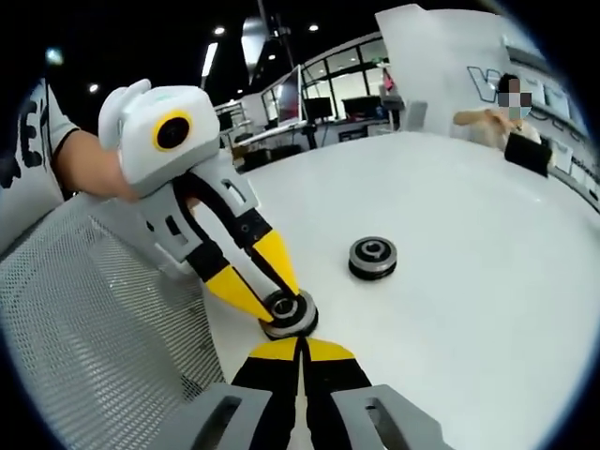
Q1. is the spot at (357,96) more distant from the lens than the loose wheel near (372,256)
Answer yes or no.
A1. yes

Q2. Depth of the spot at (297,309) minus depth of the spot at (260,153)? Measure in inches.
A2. -97.7

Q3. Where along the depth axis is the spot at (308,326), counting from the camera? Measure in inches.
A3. 4.8

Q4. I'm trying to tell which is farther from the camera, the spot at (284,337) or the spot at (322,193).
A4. spot at (322,193)

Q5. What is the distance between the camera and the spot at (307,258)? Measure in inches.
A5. 7.9

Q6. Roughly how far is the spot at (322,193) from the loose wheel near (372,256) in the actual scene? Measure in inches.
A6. 7.8

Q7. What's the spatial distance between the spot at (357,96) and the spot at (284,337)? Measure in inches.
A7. 143.2

